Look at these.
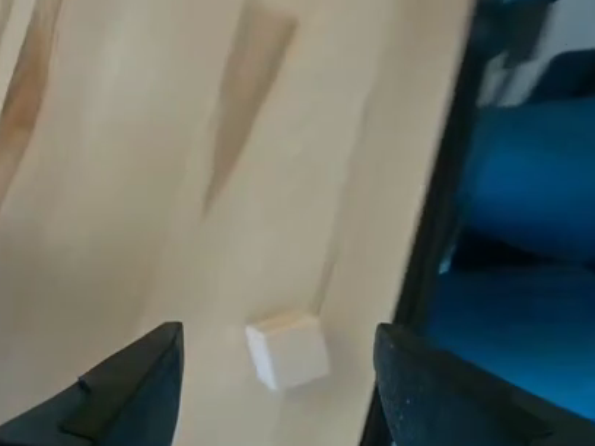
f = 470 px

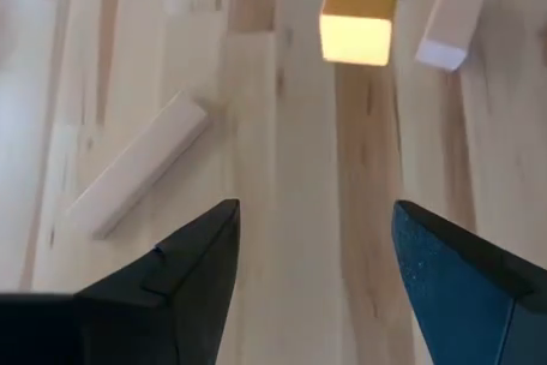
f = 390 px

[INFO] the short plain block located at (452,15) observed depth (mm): 253
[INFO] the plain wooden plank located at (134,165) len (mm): 138
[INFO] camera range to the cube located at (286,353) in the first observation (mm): 245
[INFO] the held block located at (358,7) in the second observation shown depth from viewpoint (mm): 155
